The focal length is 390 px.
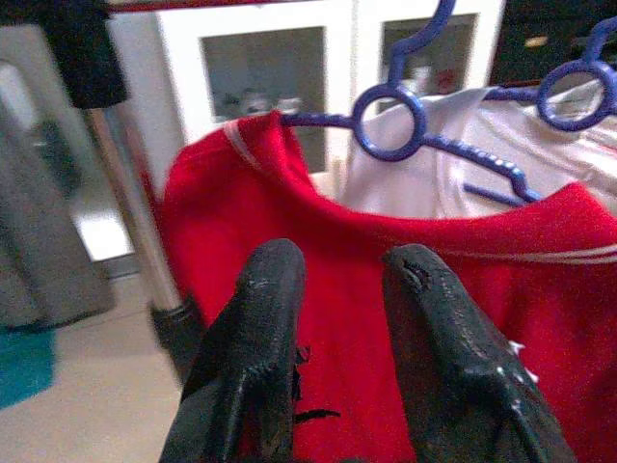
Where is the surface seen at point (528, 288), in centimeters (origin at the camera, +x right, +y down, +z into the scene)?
(11.8, 3.2, 21.4)

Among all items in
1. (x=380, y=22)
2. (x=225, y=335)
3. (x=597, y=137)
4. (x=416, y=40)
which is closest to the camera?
(x=225, y=335)

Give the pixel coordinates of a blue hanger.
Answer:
(404, 135)

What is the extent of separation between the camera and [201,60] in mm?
693

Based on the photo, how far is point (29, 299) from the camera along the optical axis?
36.76 inches

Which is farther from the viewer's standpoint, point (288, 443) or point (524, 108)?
point (524, 108)

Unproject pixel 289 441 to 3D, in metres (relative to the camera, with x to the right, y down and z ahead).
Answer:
(-0.004, 0.037, 0.069)

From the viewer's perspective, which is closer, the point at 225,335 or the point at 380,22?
the point at 225,335

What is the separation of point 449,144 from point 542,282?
90mm

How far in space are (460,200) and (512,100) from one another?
3.05 inches

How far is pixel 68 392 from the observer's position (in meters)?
0.906

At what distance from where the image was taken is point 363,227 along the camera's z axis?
216mm

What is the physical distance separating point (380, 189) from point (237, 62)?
58.1 cm

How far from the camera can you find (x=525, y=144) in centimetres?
27.7

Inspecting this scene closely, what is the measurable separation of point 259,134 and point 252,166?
2.5cm

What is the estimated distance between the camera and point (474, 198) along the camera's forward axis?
0.990 ft

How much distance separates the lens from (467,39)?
2.756 ft

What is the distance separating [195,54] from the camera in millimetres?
683
